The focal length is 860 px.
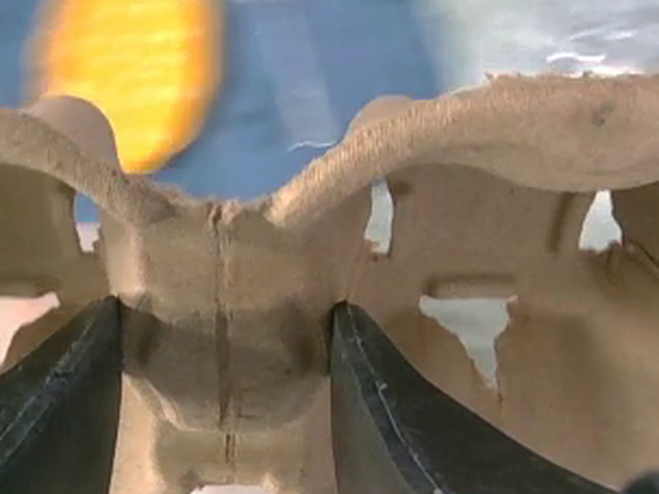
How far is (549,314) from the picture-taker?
173 mm

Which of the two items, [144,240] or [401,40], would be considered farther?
[401,40]

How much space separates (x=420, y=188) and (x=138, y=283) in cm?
5.3

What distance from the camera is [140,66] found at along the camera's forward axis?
711mm

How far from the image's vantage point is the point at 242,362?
0.143 metres

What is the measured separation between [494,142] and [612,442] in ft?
0.245

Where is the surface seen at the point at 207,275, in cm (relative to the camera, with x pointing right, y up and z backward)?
(-1.9, -0.4, -13.3)

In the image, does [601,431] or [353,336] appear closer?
[353,336]

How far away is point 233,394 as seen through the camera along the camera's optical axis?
147mm

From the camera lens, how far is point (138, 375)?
0.146 metres

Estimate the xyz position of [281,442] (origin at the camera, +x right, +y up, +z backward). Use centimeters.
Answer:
(-0.9, -3.6, -16.0)

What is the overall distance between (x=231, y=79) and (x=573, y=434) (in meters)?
0.541

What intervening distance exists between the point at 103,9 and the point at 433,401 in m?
0.707

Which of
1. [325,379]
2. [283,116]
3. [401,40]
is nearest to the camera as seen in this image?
[325,379]

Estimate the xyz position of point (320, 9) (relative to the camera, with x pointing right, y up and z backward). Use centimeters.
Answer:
(-0.7, 17.4, -62.2)

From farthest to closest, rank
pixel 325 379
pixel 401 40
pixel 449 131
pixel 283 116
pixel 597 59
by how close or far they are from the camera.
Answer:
pixel 283 116 > pixel 401 40 > pixel 597 59 > pixel 325 379 > pixel 449 131

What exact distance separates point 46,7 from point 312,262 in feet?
2.430

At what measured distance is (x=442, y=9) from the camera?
574 millimetres

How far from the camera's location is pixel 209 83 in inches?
26.61

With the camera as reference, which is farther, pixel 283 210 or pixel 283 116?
pixel 283 116

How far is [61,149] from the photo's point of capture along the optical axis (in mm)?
119

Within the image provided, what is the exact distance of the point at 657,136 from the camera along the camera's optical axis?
12.0 cm

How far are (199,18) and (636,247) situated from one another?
56.5 centimetres
